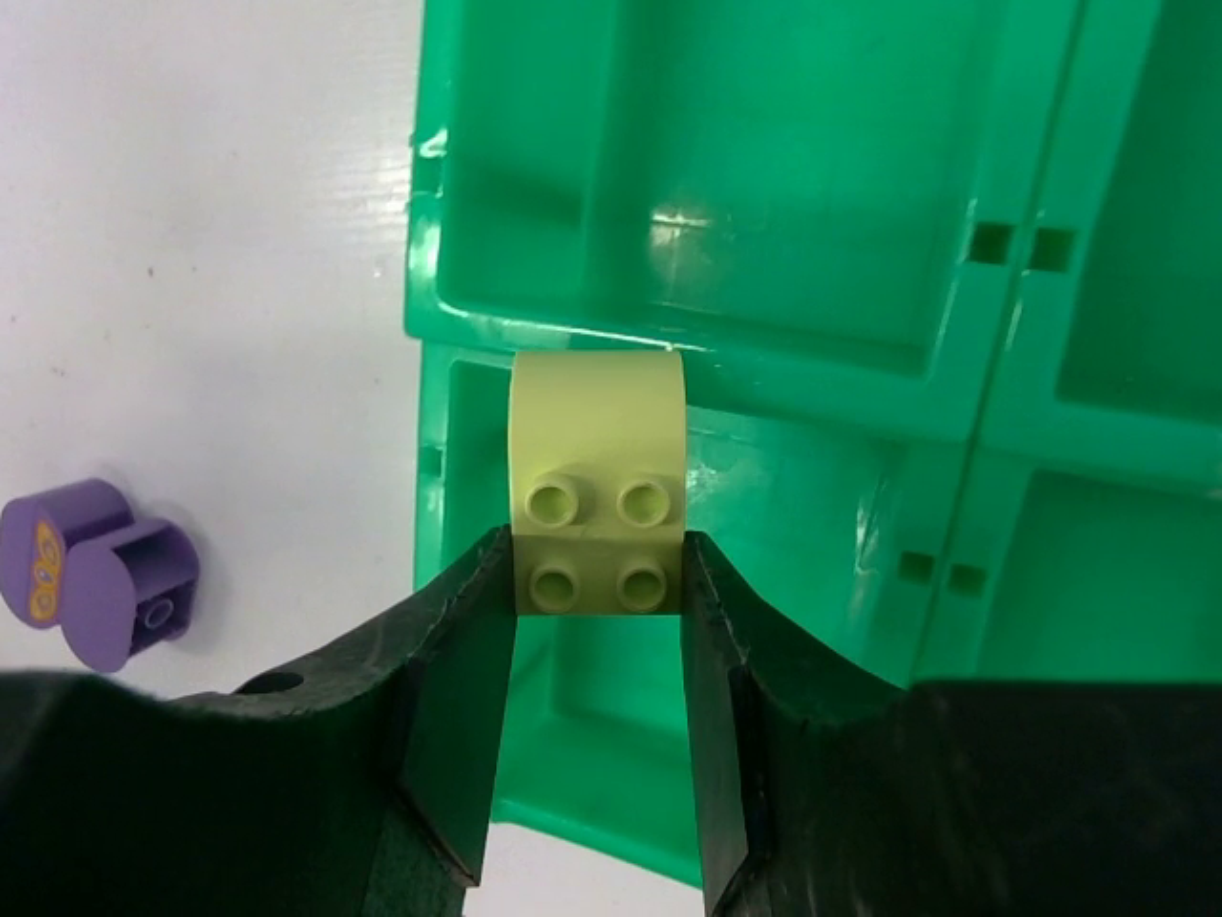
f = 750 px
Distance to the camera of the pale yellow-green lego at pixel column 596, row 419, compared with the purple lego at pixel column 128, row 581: closer.
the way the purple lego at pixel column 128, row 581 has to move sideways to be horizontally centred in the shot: right.
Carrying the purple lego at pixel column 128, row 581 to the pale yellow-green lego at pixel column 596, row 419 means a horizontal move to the right in the frame.
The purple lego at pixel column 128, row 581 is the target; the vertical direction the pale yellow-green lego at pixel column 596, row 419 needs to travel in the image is down.
